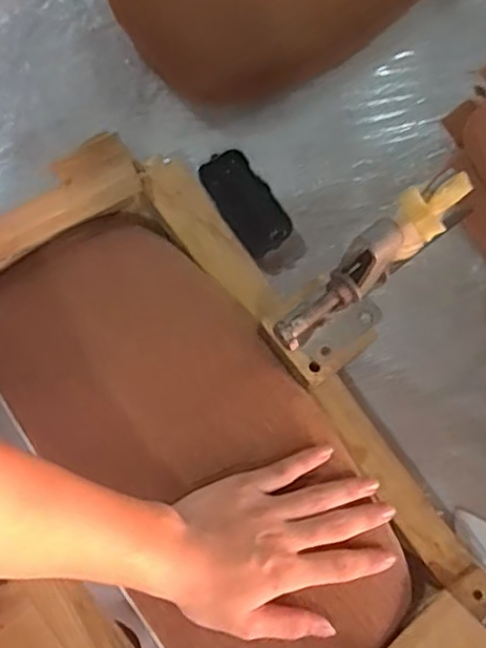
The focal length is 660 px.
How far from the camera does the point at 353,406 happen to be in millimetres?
559

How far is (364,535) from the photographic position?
1.666ft

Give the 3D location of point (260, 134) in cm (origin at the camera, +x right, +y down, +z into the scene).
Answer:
(1.8, -20.1, 70.7)

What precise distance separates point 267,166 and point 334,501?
372 millimetres

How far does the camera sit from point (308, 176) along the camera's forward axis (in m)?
0.71

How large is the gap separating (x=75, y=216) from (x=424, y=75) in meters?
0.42

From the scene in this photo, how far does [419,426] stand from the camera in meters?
0.63

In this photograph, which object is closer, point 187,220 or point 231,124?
point 187,220

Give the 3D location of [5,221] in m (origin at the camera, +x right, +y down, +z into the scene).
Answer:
(-0.204, -0.088, 0.558)

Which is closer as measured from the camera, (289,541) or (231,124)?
(289,541)

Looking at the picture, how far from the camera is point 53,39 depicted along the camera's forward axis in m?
0.70

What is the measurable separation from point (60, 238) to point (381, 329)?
0.32 meters

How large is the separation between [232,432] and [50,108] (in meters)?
0.40

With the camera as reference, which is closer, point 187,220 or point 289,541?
point 289,541

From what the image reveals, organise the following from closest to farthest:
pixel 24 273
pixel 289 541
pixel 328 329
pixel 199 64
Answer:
pixel 289 541 < pixel 328 329 < pixel 24 273 < pixel 199 64

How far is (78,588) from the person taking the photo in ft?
1.76

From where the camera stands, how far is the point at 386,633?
0.50 metres

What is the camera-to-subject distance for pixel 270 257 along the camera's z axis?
0.66 metres

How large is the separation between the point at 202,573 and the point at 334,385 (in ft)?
0.63

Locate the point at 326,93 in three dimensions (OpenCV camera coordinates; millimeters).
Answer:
(89, -247, 715)

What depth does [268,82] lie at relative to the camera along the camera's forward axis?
0.70m

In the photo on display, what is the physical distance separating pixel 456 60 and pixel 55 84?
1.435 ft

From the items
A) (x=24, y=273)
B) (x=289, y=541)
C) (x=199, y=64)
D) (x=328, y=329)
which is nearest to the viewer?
(x=289, y=541)
